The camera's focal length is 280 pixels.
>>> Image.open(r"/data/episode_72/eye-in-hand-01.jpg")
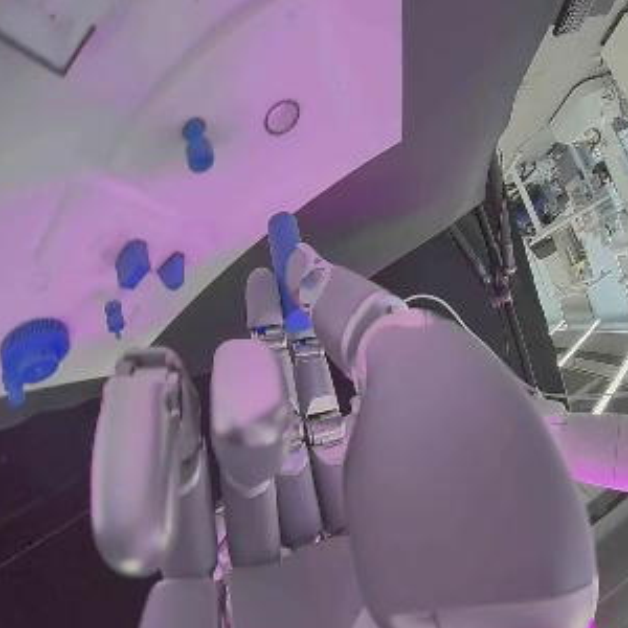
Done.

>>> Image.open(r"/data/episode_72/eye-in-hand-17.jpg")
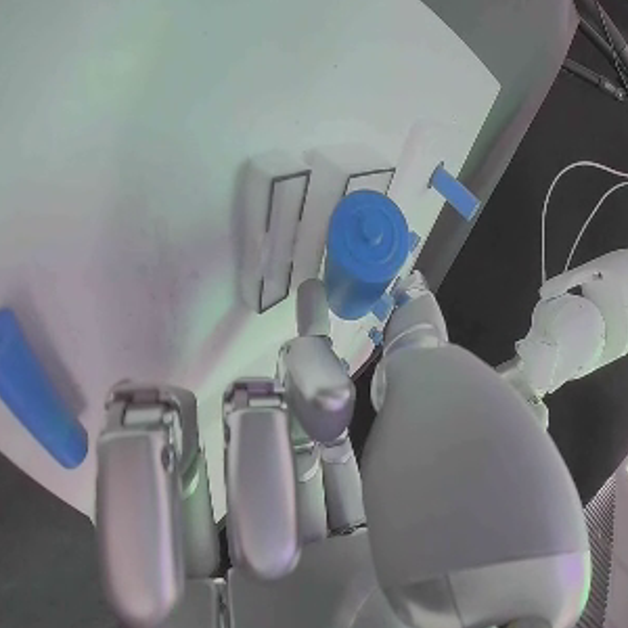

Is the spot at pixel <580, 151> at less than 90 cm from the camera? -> Yes.
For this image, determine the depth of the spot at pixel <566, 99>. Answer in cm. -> I'd estimate 40.4 cm.
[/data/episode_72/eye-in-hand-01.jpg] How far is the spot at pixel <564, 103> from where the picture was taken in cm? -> Depth: 149.0 cm.
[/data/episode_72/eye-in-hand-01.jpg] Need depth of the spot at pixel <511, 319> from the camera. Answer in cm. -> Estimated at 55.8 cm.
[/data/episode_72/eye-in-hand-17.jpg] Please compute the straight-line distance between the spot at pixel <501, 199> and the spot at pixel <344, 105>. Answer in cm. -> About 69.4 cm apart.
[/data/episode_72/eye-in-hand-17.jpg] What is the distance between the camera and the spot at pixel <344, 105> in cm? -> 11.1 cm, roughly.
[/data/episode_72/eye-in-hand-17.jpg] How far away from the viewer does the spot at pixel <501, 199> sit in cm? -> Depth: 60.6 cm.
